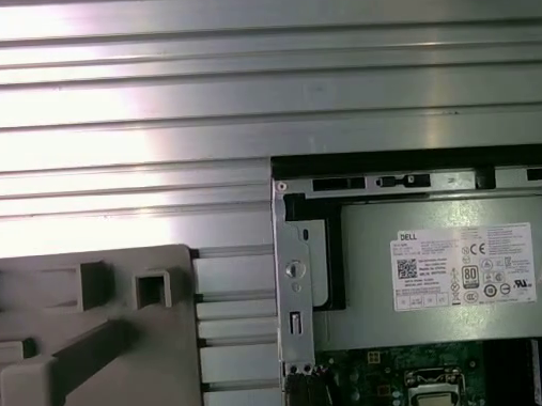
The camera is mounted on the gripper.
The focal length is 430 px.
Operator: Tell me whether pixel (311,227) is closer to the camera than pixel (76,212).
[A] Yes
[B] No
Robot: [A]
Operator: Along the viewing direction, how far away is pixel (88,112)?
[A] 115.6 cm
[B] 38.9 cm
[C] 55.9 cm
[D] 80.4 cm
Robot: [B]
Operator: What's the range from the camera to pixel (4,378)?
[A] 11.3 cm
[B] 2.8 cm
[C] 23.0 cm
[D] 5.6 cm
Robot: [C]
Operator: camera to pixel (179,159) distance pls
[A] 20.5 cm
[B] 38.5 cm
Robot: [B]
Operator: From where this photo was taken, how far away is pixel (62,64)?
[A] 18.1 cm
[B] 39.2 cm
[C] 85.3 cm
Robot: [B]
